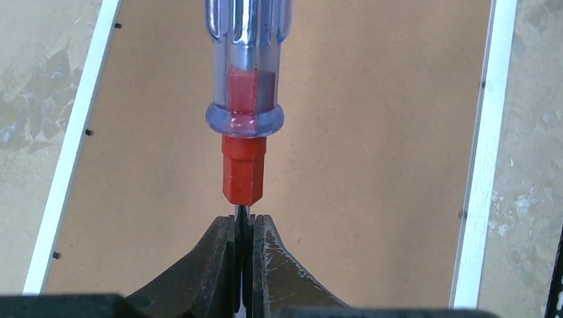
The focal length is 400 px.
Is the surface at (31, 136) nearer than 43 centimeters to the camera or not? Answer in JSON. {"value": true}
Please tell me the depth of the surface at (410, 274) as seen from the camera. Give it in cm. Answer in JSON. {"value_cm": 29.0}
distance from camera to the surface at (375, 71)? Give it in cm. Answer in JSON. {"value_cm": 31.4}
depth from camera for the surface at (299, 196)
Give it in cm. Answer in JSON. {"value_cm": 30.5}
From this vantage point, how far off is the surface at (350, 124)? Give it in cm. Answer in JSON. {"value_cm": 31.0}
